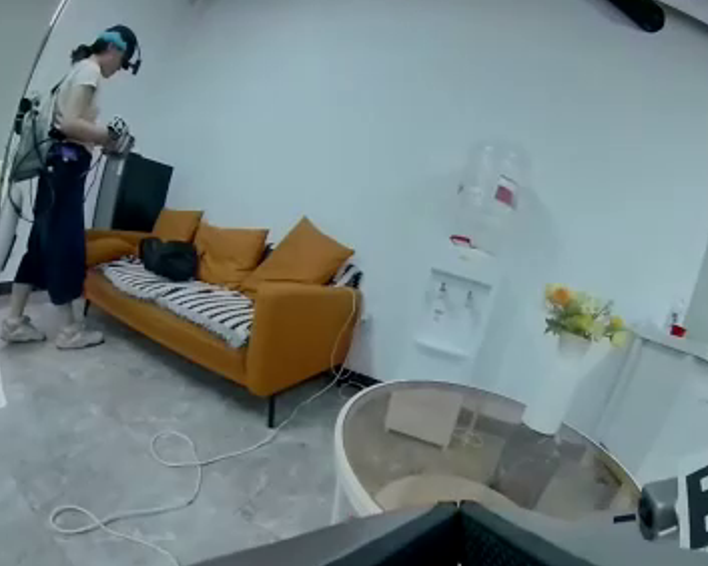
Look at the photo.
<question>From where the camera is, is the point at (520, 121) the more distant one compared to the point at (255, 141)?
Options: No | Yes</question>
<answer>No</answer>
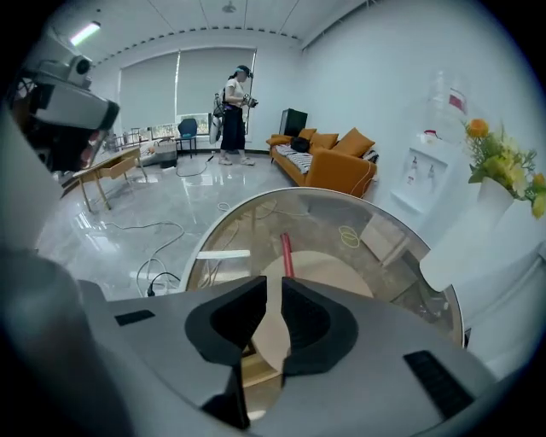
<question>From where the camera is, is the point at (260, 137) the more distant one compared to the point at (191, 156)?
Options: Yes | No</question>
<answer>Yes</answer>
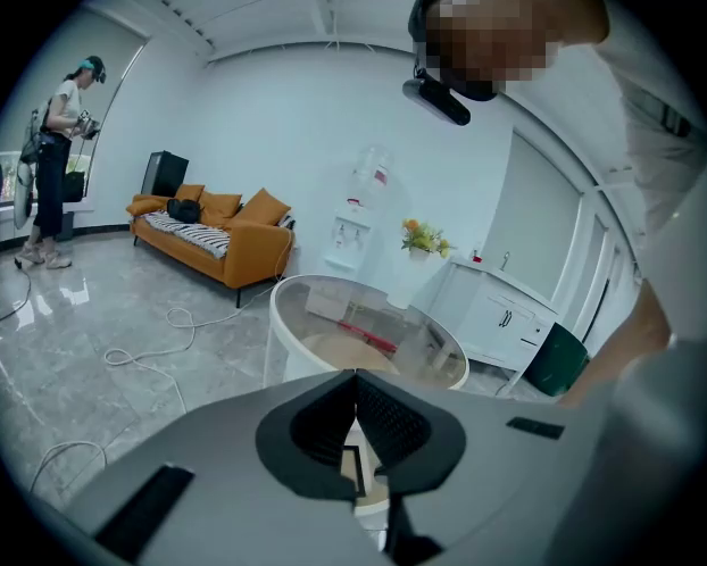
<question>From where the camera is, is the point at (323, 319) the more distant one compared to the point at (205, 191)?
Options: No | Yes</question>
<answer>No</answer>
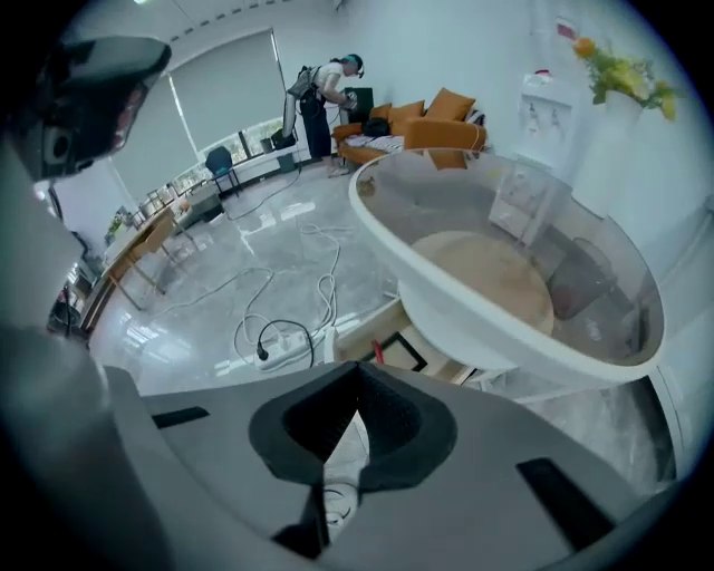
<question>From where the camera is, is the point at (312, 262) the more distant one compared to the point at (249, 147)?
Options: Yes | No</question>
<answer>No</answer>
